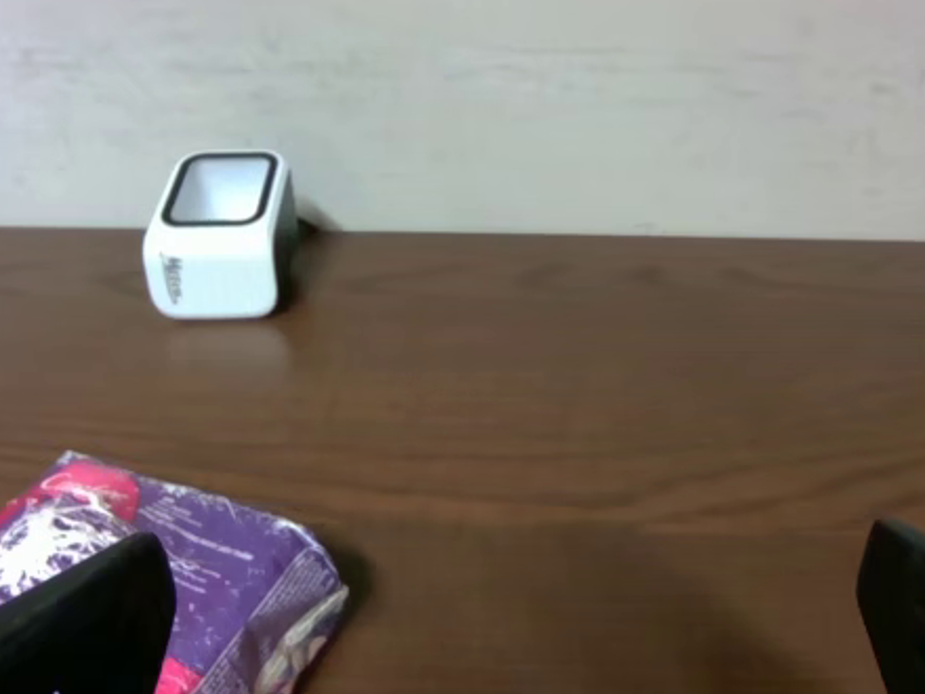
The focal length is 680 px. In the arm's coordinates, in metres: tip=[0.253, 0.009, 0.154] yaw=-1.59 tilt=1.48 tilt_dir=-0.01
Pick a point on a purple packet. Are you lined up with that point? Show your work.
Purple packet: at (261, 592)
Spot straight below the gripper: below the picture
Gap right in the picture ≈ -0.081 m
Gap up in the picture ≈ 0.085 m
Picture right, in the arm's axes = (cos(yaw), sin(yaw)) = (cos(-1.59), sin(-1.59)) = (-0.019, -1.000)
Picture up, in the arm's axes = (-sin(yaw), cos(yaw)) = (1.000, -0.019)
Move = gap right × picture right + gap up × picture up = -0.081 × (-0.019, -1.000) + 0.085 × (1.000, -0.019) = (0.087, 0.079) m
New position = tip + move = (0.253, 0.009) + (0.087, 0.079) = (0.340, 0.088) m
Length of the move = √(0.087² + 0.079²) = 0.118 m
Lined up (within 0.02 m)? 0.118 ≥ 0.02, so no
